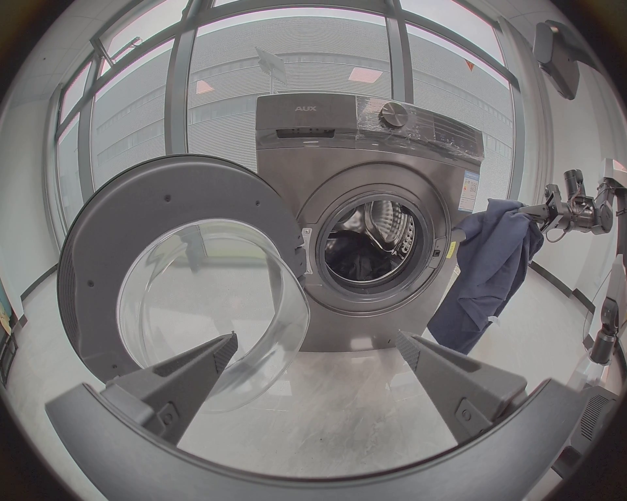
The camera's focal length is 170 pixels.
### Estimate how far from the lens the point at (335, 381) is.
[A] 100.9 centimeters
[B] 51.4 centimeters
[B]

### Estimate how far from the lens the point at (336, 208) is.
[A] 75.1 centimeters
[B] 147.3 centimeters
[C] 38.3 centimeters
[C]

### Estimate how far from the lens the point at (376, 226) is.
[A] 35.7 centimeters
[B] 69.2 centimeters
[B]

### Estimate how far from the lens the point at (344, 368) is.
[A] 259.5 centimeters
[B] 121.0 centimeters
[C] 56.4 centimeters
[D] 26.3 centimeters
[C]

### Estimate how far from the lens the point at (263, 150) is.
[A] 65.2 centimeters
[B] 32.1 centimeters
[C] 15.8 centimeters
[B]

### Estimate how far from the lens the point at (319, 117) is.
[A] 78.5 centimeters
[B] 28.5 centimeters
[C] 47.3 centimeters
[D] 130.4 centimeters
[B]

